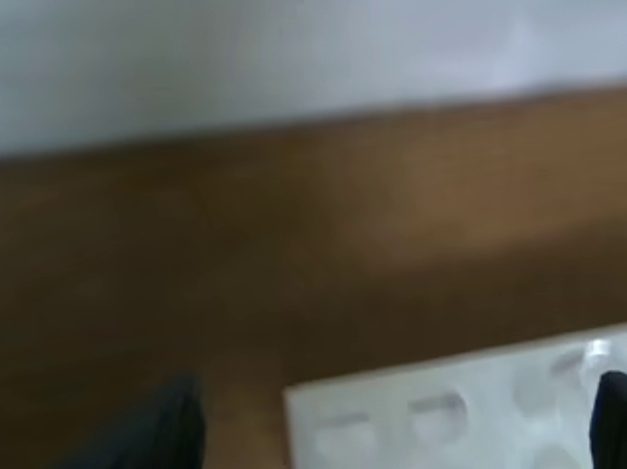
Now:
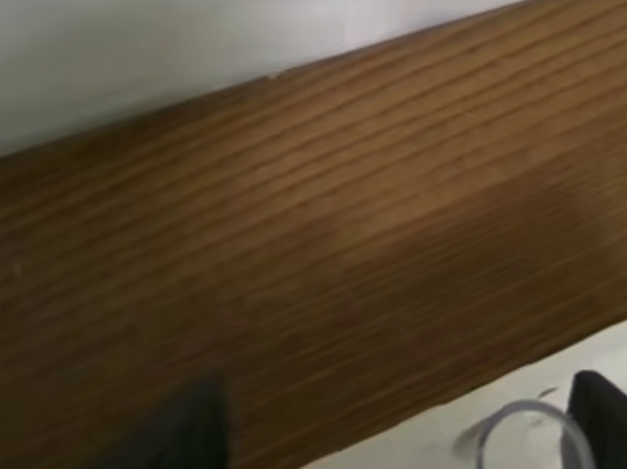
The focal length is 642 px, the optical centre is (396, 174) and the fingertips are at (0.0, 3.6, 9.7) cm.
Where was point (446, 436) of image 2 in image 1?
[535, 365]
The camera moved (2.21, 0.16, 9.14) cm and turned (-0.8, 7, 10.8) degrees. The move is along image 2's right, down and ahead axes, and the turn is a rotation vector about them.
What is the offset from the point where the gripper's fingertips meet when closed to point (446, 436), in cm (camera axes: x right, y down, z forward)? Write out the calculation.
Match in image 1: (535, 365)
Lens distortion: small
Without the rotation = (535, 365) rotated by (0.8, -7, -10.8) degrees = (486, 330)
Parallax in y = 330 - 436 = -106 px
Pixels from centre = 330 - 174 = 156 px
Depth = (focal length · move down - pixels from centre · move ahead) / parallax = (642 · 0.16 - 156 · 9.14) / (-106) = (102.72 - 1425.84) / (-106) = -1323.12 / (-106) = 12.5 cm
Right of the camera = (x - centre x) · depth / focal length = (446 - 396) · 12.5 / 642 = 1.0 cm
Down from the camera = (y - centre y) · depth / focal length = (436 - 174) · 12.5 / 642 = 5.1 cm
From the fingertips = (right, down, depth) - fingertips = (1.0, 5.1, 12.5) - (0.0, 3.6, 9.7) = (1.0, 1.5, 2.8) cm
Between the fingers? no
